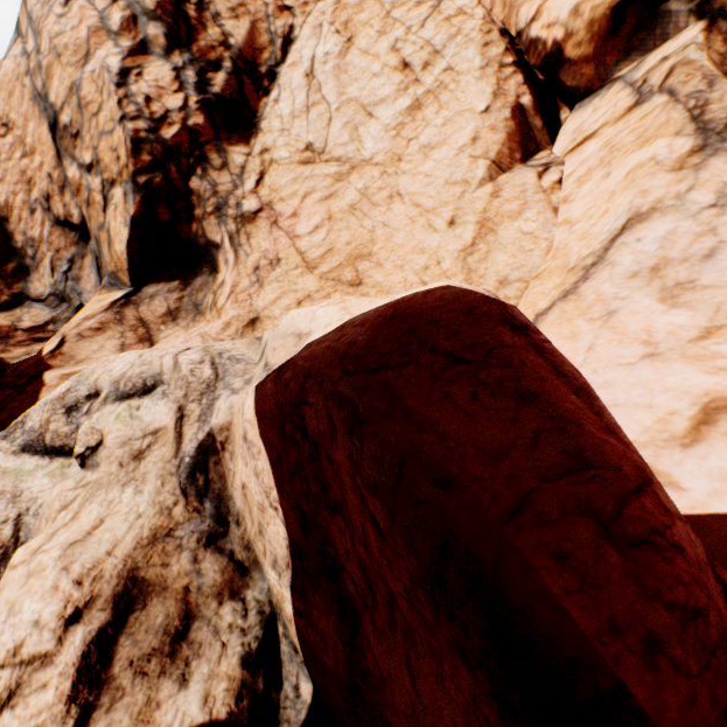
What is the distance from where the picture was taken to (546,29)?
1194 centimetres

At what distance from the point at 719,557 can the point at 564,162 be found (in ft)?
34.8

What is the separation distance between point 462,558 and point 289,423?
1727 millimetres

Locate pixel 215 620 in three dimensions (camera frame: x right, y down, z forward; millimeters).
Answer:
(-1484, 2569, 3744)

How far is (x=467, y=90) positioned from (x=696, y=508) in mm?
13500

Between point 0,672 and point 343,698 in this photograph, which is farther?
point 0,672

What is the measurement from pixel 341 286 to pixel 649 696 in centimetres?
980

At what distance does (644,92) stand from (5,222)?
79.9 feet

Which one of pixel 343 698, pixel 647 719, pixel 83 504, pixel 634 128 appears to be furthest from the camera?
pixel 634 128

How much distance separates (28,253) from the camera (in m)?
16.6

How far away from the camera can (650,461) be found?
13.6 ft

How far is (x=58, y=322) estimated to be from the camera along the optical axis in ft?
52.2

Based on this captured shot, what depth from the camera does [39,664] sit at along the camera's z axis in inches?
123

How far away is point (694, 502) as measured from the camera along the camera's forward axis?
3.62 meters

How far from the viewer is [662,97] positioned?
8.24 metres

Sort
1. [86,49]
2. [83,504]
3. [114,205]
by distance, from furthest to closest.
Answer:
1. [86,49]
2. [114,205]
3. [83,504]

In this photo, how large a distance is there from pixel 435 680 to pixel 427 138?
44.7 ft

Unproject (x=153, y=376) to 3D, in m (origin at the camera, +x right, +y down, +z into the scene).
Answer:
(-2.91, 0.18, 5.14)

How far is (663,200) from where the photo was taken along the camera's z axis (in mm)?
6995

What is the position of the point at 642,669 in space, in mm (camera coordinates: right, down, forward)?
(899, 986, 1219)

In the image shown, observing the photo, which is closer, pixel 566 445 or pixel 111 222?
pixel 566 445

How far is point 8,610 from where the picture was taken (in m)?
3.38
